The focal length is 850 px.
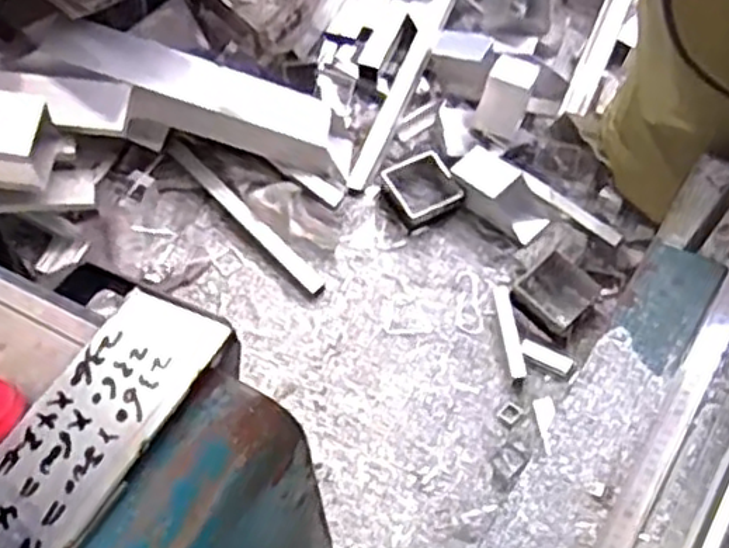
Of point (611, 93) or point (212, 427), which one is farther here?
point (611, 93)

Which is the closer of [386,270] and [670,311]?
[670,311]

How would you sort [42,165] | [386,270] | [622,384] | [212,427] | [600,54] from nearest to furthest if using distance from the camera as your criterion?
[212,427] < [622,384] < [42,165] < [386,270] < [600,54]

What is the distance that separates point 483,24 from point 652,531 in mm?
1080

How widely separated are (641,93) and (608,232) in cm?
22.8

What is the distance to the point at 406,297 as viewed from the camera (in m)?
1.338

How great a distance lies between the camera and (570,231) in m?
1.364

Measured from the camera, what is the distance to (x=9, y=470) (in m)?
0.331

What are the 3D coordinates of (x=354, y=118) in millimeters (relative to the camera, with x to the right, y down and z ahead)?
(-17, -271, 1498)

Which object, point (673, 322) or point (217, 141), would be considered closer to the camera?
point (673, 322)

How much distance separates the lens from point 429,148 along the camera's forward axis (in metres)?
1.439

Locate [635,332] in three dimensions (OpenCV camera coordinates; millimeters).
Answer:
(327, 70, 1026)

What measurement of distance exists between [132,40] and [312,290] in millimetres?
488

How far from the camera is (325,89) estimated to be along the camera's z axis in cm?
148.3

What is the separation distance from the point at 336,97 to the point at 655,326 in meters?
0.713

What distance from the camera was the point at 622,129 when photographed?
1.359 meters

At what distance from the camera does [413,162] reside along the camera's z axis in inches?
56.14

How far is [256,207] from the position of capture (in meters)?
1.385

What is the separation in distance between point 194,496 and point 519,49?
1282 mm

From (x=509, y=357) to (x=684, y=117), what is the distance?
0.419m

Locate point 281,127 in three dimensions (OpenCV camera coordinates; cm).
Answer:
(-13.2, -23.4, 136.9)

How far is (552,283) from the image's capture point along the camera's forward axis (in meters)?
1.335

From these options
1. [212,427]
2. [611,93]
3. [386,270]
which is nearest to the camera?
[212,427]
